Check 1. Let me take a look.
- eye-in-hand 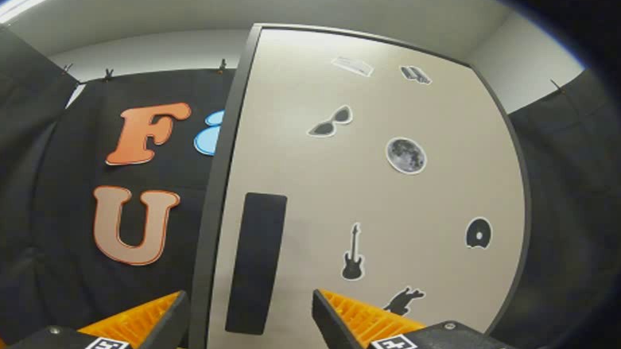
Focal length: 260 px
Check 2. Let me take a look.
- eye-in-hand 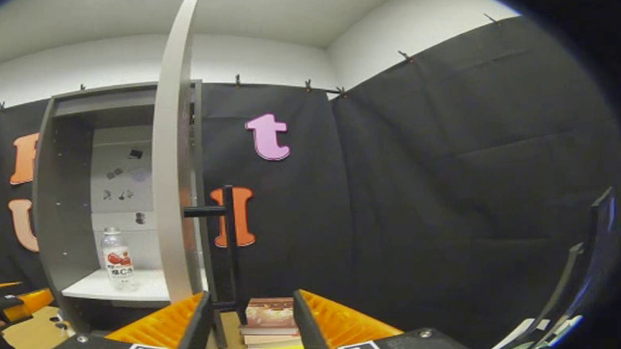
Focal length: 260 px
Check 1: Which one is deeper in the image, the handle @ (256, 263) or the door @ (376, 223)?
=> the door
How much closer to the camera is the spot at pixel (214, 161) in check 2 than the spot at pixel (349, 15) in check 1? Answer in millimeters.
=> 461mm
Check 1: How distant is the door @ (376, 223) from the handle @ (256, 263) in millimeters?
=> around 113mm
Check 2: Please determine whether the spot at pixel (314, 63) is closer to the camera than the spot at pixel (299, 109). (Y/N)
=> N
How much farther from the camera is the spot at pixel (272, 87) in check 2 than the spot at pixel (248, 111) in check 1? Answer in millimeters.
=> 991mm
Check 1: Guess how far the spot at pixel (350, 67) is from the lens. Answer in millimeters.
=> around 307mm
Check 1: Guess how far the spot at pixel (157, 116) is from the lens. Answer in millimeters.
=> around 769mm
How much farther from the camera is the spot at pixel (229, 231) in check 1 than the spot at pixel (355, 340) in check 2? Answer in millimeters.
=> 118mm
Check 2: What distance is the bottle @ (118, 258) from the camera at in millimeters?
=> around 428mm
